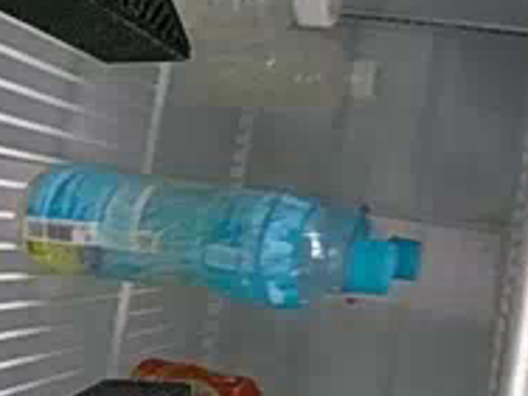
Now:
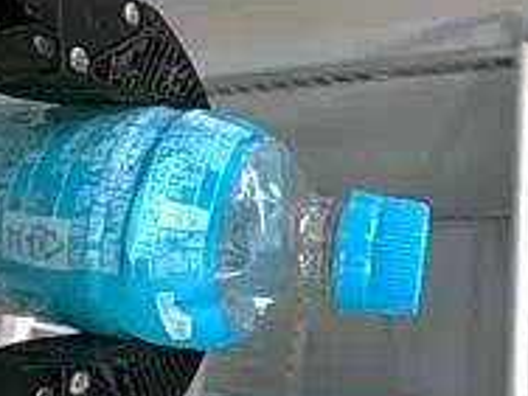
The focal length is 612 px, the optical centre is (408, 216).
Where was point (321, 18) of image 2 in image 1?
out of view
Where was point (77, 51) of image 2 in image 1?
moved
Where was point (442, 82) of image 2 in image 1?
out of view
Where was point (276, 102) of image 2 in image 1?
out of view
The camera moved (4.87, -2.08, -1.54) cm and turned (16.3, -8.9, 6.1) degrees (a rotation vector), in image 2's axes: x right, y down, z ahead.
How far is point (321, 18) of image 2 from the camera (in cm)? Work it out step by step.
Same point in image 1: out of view, so can't triangulate
Depth by eye ~ 31.9 cm
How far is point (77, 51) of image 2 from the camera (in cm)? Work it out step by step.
Same point in image 1: it moved, so can't triangulate
Depth by eye ~ 12.9 cm
